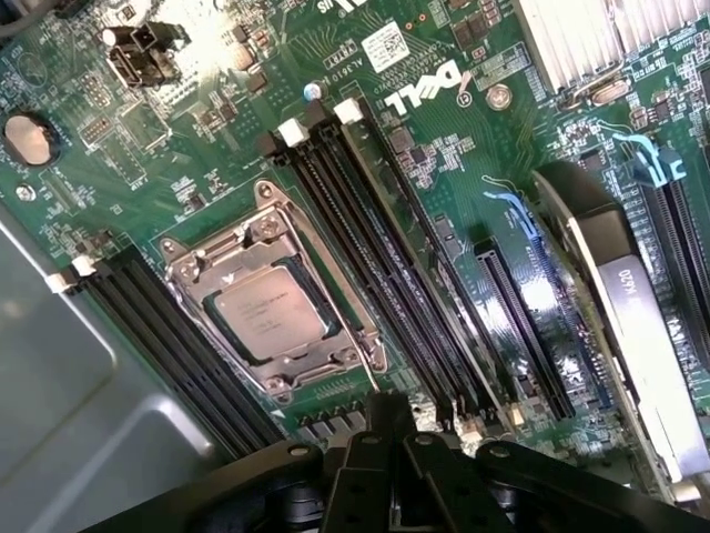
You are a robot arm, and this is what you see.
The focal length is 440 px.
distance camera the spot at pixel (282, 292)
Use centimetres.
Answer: 18.8 centimetres
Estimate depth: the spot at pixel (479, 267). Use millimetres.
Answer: 176 millimetres
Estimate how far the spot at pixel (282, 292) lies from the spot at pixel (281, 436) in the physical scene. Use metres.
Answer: 0.098 metres
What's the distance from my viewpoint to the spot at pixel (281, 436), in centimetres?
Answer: 24.1 centimetres
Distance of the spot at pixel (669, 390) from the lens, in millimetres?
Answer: 106 millimetres
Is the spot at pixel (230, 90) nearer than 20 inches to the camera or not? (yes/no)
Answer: yes
